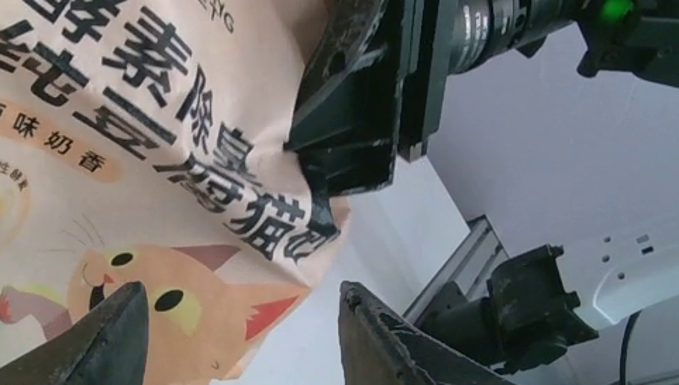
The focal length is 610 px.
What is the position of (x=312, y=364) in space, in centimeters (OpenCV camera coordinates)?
(-2.2, 13.4, 46.8)

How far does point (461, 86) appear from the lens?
857 millimetres

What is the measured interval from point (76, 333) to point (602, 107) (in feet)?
2.617

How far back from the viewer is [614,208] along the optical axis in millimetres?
828

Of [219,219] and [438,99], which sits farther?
[438,99]

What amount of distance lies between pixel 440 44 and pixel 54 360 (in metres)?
0.193

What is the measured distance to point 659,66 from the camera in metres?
0.296

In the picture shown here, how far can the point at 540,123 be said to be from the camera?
0.833 metres

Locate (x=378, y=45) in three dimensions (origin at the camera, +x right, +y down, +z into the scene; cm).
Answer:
(1.3, -5.4, 22.9)

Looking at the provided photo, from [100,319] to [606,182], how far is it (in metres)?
0.810

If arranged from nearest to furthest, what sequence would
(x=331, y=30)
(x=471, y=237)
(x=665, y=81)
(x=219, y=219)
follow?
(x=219, y=219), (x=331, y=30), (x=665, y=81), (x=471, y=237)

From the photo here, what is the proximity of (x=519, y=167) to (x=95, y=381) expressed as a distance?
2.700 feet

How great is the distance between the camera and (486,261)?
2.720 feet

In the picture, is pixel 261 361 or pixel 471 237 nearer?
pixel 261 361

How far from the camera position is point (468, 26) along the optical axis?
26.0 cm

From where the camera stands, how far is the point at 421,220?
0.739 m

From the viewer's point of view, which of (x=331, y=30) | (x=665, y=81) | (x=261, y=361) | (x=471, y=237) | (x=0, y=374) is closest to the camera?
(x=0, y=374)

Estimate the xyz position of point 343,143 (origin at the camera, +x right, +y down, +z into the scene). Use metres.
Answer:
(0.000, -0.020, 0.248)

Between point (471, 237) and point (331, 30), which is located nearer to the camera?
point (331, 30)

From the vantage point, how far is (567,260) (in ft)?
1.758

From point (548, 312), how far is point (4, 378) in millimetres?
499

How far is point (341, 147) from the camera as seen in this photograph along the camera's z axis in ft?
0.819

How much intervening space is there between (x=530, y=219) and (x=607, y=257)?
0.358m
